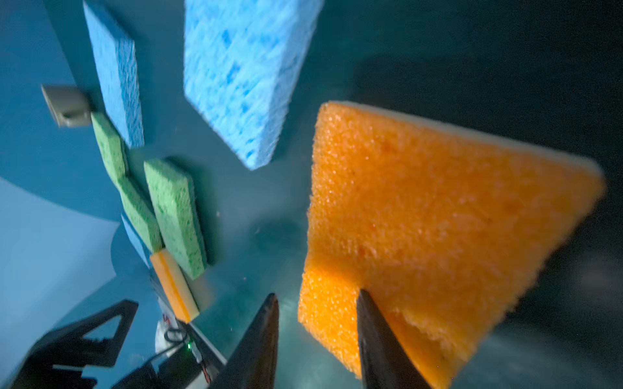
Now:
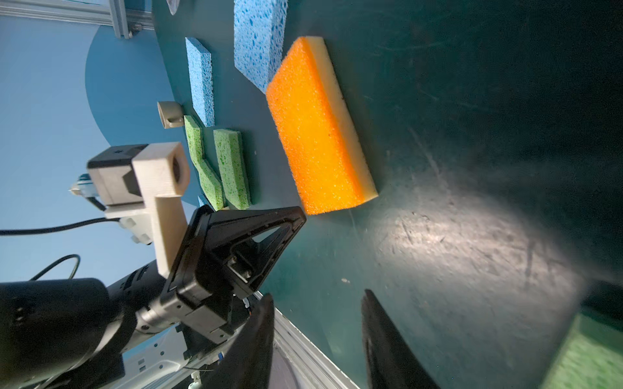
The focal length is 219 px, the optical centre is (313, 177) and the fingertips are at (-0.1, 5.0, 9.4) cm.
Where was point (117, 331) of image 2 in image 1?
out of view
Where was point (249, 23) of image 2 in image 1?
[223, 38]
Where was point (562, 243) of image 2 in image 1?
out of view
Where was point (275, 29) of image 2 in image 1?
[284, 75]
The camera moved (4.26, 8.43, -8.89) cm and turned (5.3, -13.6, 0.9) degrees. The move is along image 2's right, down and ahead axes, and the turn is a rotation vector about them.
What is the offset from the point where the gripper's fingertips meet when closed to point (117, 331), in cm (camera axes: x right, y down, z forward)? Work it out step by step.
Match in image 1: out of view, so can't triangulate
Estimated depth ≈ 17.6 cm
Right of the camera ≈ -15.8 cm
Down from the camera ≈ 11.6 cm
Offset = (right, down, depth) - fingertips = (-15.8, 11.6, 17.6) - (-0.1, 5.0, 9.4) = (-15.7, 6.6, 8.2) cm
If I closed now, would that point be between the fingertips? no
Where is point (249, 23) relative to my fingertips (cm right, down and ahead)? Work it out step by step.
Match in image 1: (223, 38)
Lens distortion: small, but non-square pixels can throw off triangulation
Estimated depth ≈ 20.5 cm
Right of the camera ≈ -6.0 cm
Down from the camera ≈ -13.5 cm
Offset = (right, down, depth) - fingertips = (-6.0, -13.5, 20.5) - (-0.1, 5.0, 9.4) = (-5.9, -18.5, 11.1) cm
If I closed now, would that point be between the fingertips? no
